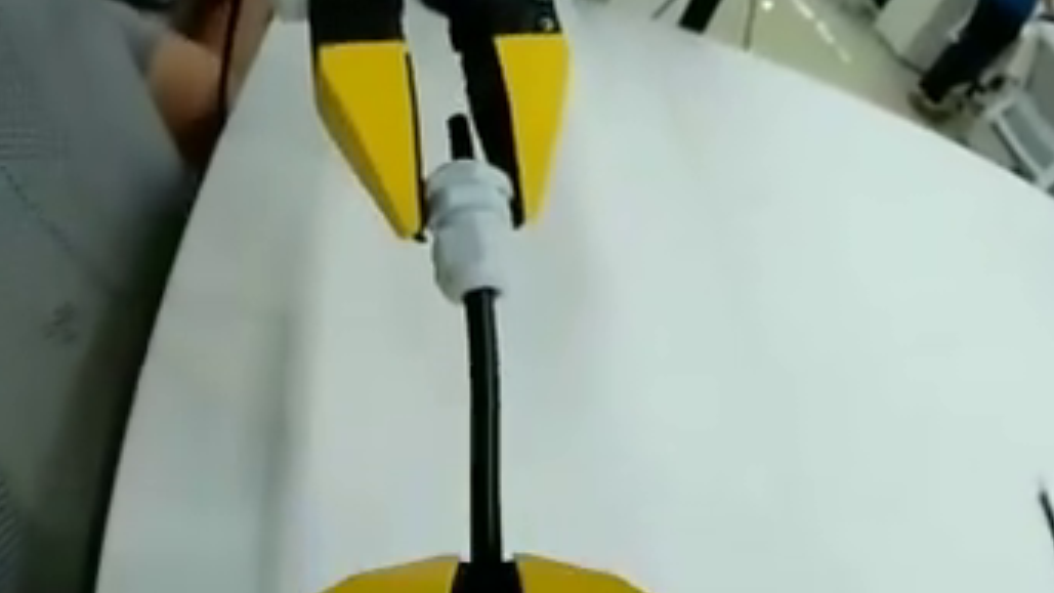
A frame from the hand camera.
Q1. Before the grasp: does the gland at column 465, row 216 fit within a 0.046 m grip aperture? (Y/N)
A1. Y

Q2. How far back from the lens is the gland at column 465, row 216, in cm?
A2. 15.3 cm

